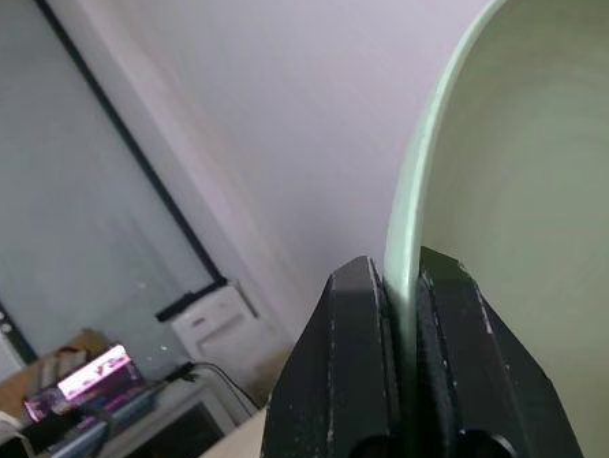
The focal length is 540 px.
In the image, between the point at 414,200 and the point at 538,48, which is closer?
the point at 414,200

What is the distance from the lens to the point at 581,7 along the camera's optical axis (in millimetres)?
130

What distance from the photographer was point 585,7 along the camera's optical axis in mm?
131

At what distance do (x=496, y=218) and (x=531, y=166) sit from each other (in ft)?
0.065

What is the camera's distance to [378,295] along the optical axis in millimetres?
75

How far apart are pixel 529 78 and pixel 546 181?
27mm

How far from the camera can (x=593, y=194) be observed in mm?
145

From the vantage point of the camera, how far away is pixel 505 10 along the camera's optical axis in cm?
11.3

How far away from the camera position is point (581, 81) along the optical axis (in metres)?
0.142

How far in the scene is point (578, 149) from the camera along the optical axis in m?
0.143

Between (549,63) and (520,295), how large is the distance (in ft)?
0.197

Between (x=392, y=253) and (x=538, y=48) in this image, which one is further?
(x=538, y=48)

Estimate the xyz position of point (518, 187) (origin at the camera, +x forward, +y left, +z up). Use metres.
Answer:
(0.131, -0.053, 0.010)

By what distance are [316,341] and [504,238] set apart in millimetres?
74

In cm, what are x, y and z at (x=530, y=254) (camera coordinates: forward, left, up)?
(13.1, -5.7, -0.7)

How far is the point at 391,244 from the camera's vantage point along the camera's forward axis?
0.275ft

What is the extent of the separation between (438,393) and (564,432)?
1.5 cm

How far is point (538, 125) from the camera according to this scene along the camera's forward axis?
0.446ft

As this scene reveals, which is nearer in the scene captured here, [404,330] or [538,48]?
[404,330]

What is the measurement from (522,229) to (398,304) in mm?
67

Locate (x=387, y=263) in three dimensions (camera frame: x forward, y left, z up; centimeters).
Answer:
(8.3, -1.3, -0.5)
